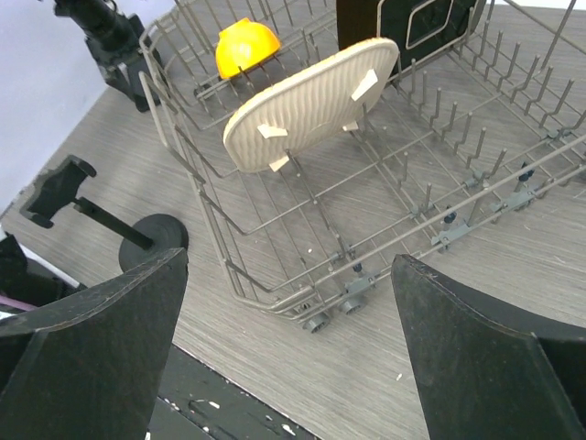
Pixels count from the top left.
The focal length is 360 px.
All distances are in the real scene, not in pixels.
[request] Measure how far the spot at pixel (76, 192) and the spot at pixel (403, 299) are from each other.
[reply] ~36.9 cm
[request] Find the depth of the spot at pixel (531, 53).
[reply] Roughly 52.1 cm from the viewpoint.
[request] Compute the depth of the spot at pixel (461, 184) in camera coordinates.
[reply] The camera is 44.9 cm from the spot at pixel (461, 184).
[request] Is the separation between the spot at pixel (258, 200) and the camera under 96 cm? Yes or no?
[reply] yes
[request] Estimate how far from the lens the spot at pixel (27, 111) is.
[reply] 71.6 cm from the camera.
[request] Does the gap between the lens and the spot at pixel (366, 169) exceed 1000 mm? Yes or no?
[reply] no
